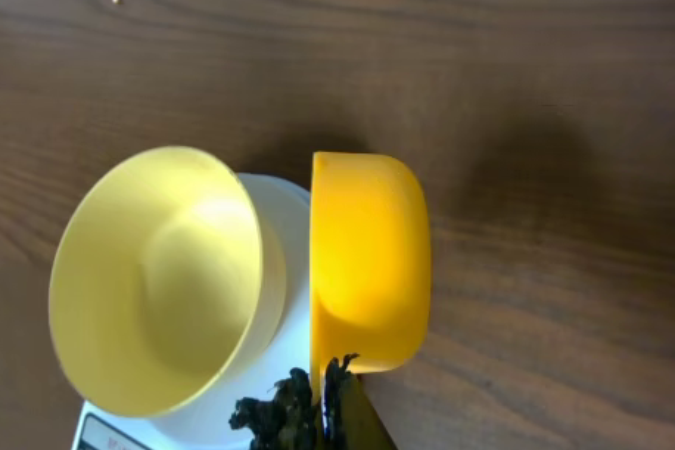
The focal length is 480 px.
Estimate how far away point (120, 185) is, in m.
0.234
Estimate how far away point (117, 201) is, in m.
0.240
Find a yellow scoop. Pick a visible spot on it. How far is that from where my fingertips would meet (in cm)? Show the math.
Where the fingertips would meet: pixel (304, 420), depth: about 9.5 cm
Yellow scoop: pixel (370, 233), depth: about 12.4 cm
Ahead = object depth - fingertip depth = 12.4 - 9.5 = 2.9 cm
Right of the fingertips: about 1.7 cm
Down from the fingertips: about -3.7 cm
Total distance = sqrt(ahead^2 + right^2 + down^2) = sqrt(2.9^2 + 1.7^2 + (-3.7)^2) = 5.0 cm
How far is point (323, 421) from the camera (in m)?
0.080
